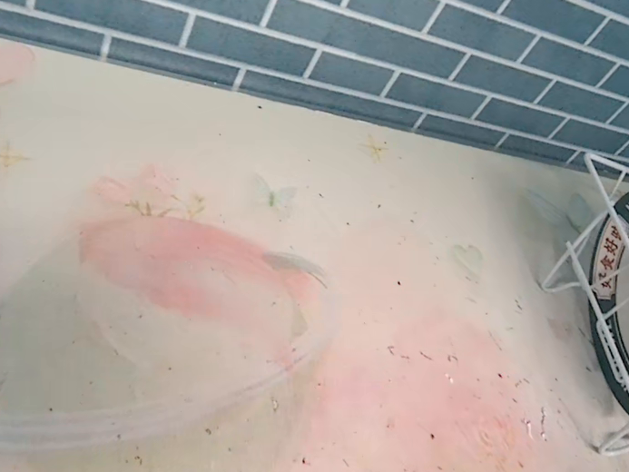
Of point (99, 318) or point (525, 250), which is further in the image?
point (525, 250)

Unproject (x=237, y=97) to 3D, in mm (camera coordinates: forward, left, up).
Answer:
(551, 71, 118)

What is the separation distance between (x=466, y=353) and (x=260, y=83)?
0.997ft

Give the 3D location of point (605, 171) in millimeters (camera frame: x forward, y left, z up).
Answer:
(808, -390, 81)

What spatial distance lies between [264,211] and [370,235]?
97 millimetres

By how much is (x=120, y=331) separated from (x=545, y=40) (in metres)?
0.50

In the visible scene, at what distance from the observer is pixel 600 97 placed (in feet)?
2.34

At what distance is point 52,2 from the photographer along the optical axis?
0.49 metres

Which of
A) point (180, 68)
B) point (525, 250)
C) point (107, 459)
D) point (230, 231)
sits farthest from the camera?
point (525, 250)

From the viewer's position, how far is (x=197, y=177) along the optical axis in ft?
1.57

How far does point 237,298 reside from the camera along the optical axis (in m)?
0.43

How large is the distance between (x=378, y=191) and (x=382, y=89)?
0.12 metres

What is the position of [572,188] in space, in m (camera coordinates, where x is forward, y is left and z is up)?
(0.725, -0.309, 0.053)

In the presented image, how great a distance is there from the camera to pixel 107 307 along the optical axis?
1.254 feet

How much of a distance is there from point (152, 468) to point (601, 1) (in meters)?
0.57

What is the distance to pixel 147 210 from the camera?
0.44 meters

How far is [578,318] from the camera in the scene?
58.2cm

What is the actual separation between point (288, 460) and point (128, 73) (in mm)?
318

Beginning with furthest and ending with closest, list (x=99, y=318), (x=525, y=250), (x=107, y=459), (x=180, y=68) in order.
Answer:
1. (x=525, y=250)
2. (x=180, y=68)
3. (x=99, y=318)
4. (x=107, y=459)

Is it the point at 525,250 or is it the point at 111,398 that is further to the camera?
the point at 525,250

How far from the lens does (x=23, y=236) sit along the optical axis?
1.266 feet

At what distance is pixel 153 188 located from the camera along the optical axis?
0.45 metres
